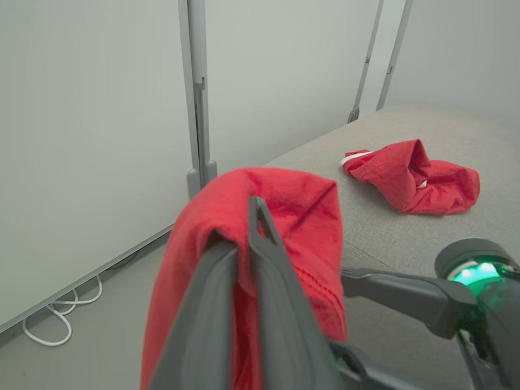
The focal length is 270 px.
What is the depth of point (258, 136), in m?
1.013
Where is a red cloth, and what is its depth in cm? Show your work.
Location: (396, 167)
Opposite edges: (394, 207), (425, 151)
Span in pixels = sqrt((425 - 394)**2 + (207 - 151)**2) = 64 px
True span ~ 10.3 cm
Depth = focal length * true span / span in pixels = 270 * 10.3 / 64 = 43.5 cm
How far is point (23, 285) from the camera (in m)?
0.563
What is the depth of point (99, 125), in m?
0.565
